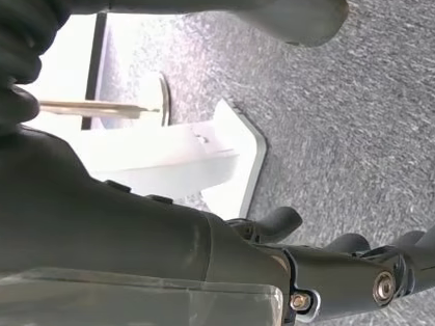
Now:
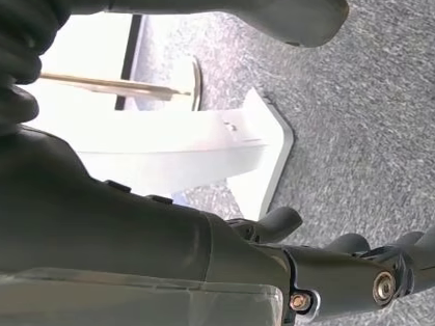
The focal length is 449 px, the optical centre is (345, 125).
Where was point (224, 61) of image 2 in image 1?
[192, 75]
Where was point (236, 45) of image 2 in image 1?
[202, 58]
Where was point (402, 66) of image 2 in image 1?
[368, 67]
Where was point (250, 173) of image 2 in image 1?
[225, 184]
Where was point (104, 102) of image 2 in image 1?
[69, 123]
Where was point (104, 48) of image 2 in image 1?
[67, 70]
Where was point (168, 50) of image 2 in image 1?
[133, 68]
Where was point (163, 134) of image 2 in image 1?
[134, 150]
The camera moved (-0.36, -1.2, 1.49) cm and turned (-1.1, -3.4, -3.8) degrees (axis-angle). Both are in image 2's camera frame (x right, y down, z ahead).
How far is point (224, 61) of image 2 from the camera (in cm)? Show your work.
In image 1: (192, 75)
Lens distortion: small
Without the rotation = (192, 75) rotated by (1.1, 3.4, 3.8) degrees = (225, 58)
Parallax in y = 58 − 61 = -3 px, too small to triangulate
Depth ≈ 147.5 cm
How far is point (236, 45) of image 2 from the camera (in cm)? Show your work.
In image 1: (202, 58)
Lens distortion: small
Without the rotation = (202, 58) rotated by (1.1, 3.4, 3.8) degrees = (235, 42)
Parallax in y = 42 − 45 = -3 px, too small to triangulate
Depth ≈ 140.2 cm
